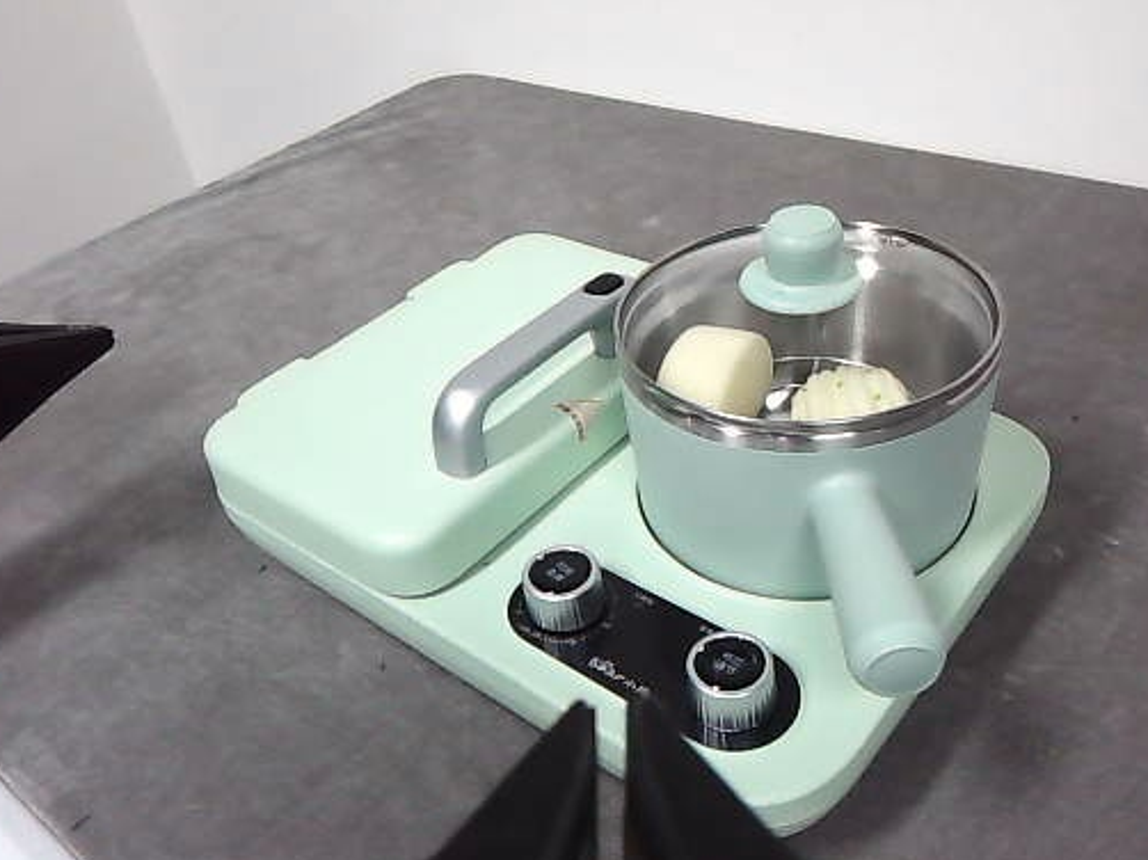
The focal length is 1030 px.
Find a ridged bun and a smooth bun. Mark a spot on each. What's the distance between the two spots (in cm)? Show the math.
Ridged bun: pixel (851, 394), depth ≈ 42.5 cm
Smooth bun: pixel (712, 371), depth ≈ 44.4 cm
Offset in the image plane ≈ 5.7 cm
Depth offset = 44.4 - 42.5 = 1.9 cm
Straight-line distance = √(offset in the image plane² + depth offset²) = √(5.7² + 1.9²) = 6.0 cm
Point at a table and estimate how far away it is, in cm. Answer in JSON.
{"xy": [1135, 696], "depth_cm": 43.6}
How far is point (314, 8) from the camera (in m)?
1.252
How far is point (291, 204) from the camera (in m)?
0.930
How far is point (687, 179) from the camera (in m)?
0.874
